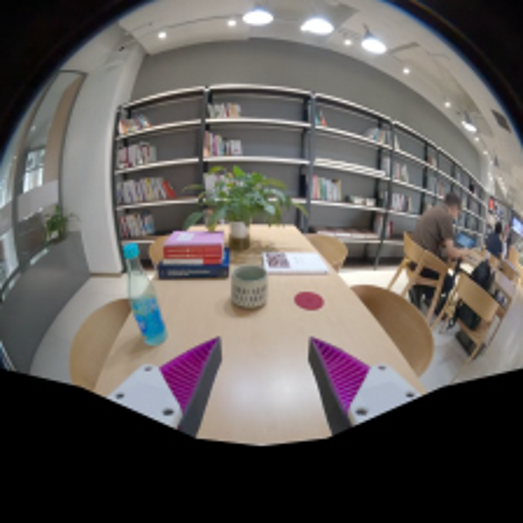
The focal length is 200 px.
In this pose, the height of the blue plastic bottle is 0.219 m.
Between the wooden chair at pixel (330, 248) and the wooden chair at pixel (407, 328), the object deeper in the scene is the wooden chair at pixel (330, 248).
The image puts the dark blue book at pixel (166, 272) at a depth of 0.646 m.
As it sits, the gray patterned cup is 0.091 m tall.
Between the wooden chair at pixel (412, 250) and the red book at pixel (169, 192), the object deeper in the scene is the red book.
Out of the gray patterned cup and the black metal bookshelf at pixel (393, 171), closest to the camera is the gray patterned cup.
